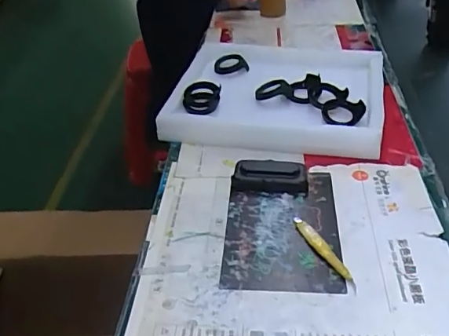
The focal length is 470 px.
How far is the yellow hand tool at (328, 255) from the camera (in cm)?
57.1
